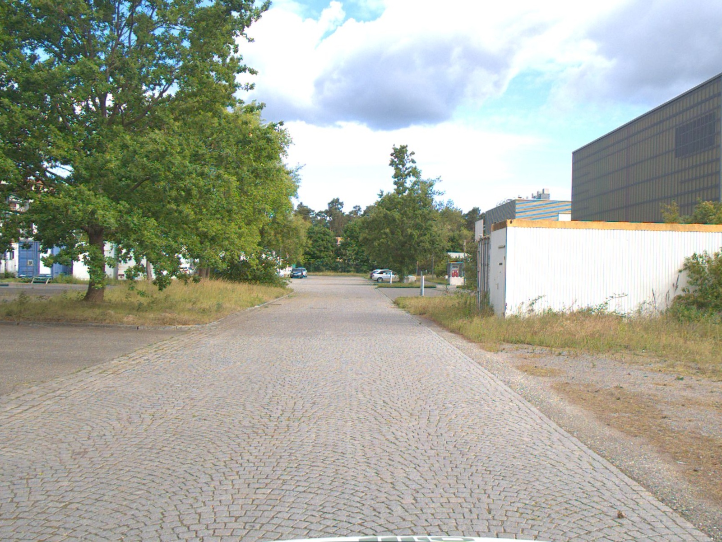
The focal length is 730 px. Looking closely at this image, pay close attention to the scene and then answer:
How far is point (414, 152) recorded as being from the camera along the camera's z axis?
7580 cm

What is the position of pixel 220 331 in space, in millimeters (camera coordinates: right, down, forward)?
(-3656, 1499, 19060)

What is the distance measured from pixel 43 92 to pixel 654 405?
15.1 metres

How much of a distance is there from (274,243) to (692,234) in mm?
32915

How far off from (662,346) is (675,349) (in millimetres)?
398

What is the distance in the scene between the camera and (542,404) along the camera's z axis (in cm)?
862

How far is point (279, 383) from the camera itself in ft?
32.7

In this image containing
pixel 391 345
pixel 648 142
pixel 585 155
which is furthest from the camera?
pixel 585 155

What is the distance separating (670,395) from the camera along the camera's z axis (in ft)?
30.5

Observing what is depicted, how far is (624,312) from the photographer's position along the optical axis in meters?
19.2

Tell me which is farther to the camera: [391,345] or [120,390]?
[391,345]

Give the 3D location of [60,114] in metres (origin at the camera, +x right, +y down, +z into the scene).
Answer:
(-7.70, -3.81, 18.85)

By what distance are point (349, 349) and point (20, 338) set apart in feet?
22.9

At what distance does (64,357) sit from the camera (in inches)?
491

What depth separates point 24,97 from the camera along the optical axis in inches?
692

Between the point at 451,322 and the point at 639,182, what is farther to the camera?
the point at 639,182

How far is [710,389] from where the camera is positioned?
31.9ft

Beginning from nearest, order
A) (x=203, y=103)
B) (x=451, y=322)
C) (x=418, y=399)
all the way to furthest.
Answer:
(x=418, y=399)
(x=451, y=322)
(x=203, y=103)

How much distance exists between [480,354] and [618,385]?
3848mm

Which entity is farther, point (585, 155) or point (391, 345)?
point (585, 155)

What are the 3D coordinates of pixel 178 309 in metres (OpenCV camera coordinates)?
(-5.32, 1.07, 21.38)

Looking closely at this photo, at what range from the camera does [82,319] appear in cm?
1883

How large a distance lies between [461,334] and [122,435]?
39.0 ft
